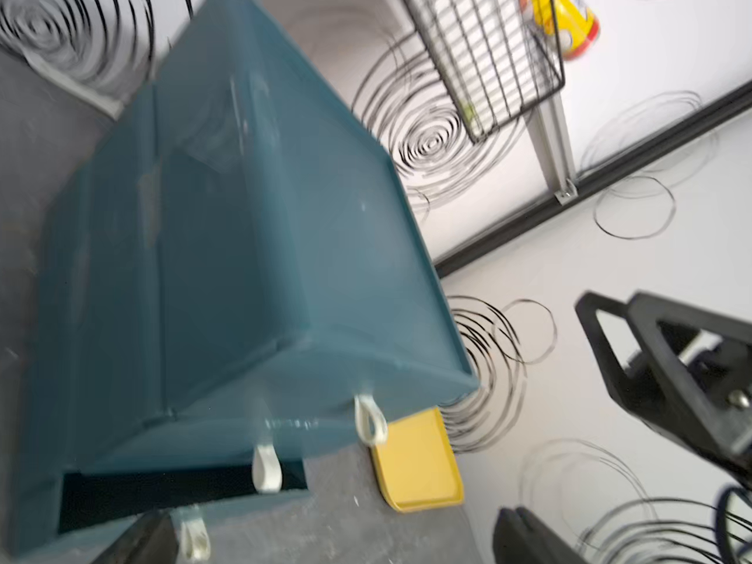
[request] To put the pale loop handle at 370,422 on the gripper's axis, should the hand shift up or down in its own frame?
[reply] down
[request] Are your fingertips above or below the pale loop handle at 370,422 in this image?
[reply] below
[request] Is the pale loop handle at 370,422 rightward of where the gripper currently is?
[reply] yes
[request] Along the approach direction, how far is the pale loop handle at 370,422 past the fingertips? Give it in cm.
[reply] 9 cm
